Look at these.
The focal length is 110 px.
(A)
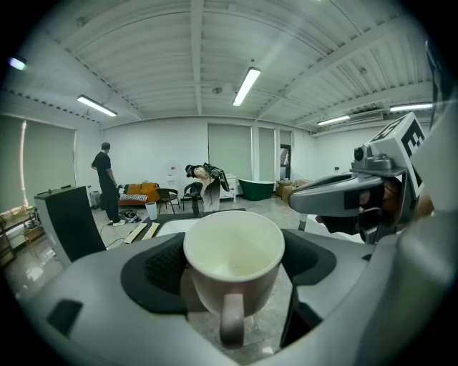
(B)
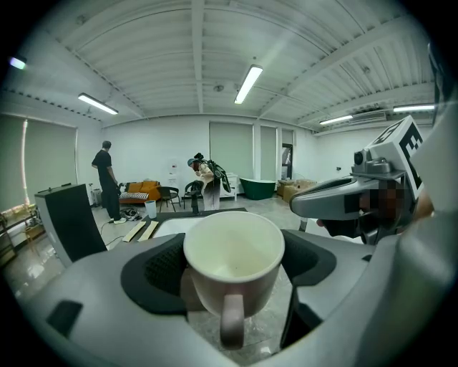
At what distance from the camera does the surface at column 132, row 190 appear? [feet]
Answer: Approx. 8.0 feet
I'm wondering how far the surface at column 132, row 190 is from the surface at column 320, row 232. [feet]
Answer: Approx. 13.1 feet
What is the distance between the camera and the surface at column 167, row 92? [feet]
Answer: Approx. 5.9 feet
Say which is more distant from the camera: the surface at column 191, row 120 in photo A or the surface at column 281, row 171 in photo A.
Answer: The surface at column 281, row 171 in photo A
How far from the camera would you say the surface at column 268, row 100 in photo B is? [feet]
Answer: Approx. 7.8 feet
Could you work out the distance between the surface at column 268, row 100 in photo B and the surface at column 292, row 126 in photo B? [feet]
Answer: Approx. 6.2 feet
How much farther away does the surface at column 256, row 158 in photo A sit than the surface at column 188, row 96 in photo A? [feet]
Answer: Approx. 5.0 feet
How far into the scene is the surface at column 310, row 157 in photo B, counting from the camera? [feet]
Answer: Approx. 13.0 feet
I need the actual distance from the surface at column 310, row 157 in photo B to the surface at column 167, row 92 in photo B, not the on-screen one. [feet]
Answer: Approx. 17.6 feet
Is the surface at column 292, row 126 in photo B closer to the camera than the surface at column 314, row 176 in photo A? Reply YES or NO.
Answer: YES
